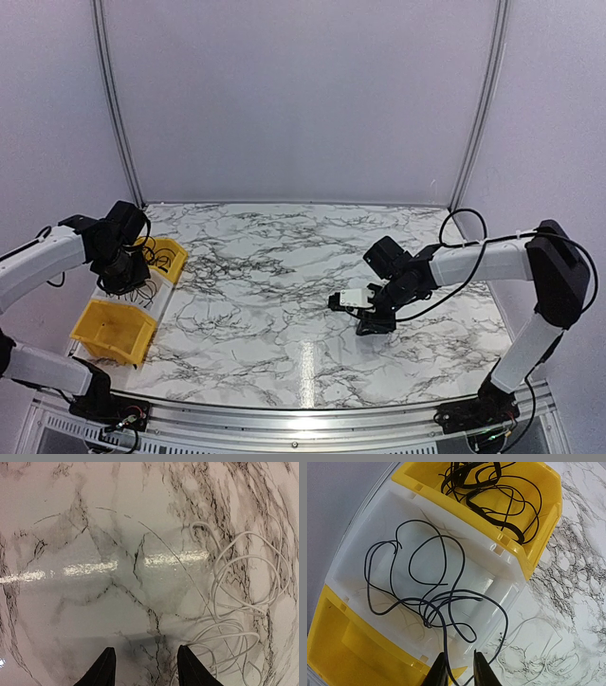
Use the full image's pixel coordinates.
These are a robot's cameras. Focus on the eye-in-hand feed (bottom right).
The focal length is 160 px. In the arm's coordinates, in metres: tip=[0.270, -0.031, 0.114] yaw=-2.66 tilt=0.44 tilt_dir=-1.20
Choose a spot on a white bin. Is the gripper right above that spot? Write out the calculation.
White bin: at (377, 513)
Going straight down, the gripper lands at: (456, 619)
Offset right in the image ≈ -0.074 m
Offset up in the image ≈ 0.114 m
Image right, in the arm's axes = (cos(yaw), sin(yaw)) = (cos(-2.66), sin(-2.66)) = (-0.886, -0.463)
Image up, in the arm's axes = (-sin(yaw), cos(yaw)) = (0.463, -0.886)
Move = offset right · image right + offset up · image up = -0.074 · (-0.886, -0.463) + 0.114 · (0.463, -0.886) = (0.118, -0.067) m
Goal = tip + move = (0.270, -0.031) + (0.118, -0.067) = (0.388, -0.098) m
Distance to move = √(0.118² + (-0.067)²) = 0.136 m
Lined up (within 0.02 m)? 0.136 ≥ 0.02, so no
